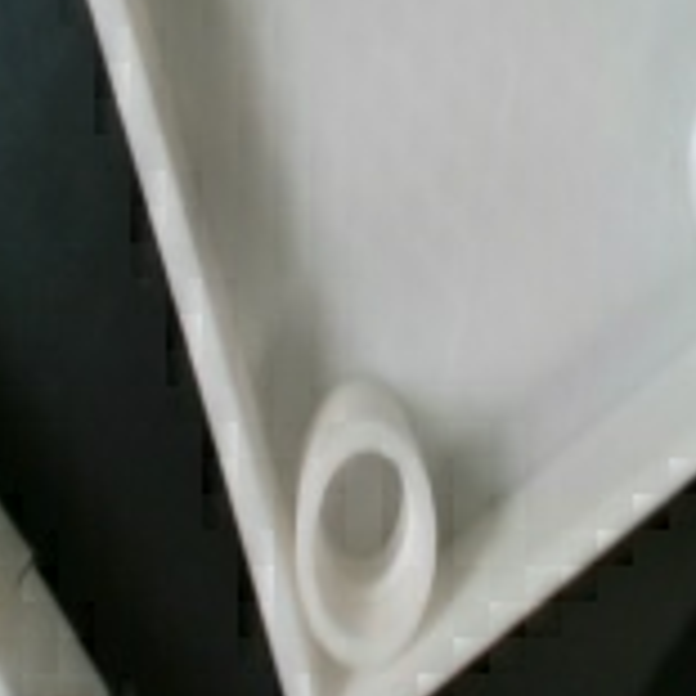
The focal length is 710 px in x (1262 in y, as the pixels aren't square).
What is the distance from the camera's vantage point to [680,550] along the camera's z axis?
203 millimetres

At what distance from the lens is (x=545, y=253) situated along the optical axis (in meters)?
0.190

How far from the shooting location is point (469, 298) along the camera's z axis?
19.0cm

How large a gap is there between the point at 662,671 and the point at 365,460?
97 millimetres

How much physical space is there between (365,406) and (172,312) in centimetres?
5.2

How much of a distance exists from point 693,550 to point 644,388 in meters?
0.034

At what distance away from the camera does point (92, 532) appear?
0.192 metres

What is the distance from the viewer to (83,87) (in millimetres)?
182

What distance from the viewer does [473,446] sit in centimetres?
19.4

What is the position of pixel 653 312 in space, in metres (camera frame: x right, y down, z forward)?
(0.085, -0.006, 0.193)

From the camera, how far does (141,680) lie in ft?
0.643

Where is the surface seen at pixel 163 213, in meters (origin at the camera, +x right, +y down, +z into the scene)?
(-0.040, -0.016, 0.156)

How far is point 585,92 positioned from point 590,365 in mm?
42

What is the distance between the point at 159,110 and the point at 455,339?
3.23 inches

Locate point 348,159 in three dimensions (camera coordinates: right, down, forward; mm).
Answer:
(0, -27, 184)

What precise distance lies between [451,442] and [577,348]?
0.038 meters

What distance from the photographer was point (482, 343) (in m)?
0.191

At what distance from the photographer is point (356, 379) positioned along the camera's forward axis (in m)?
0.189
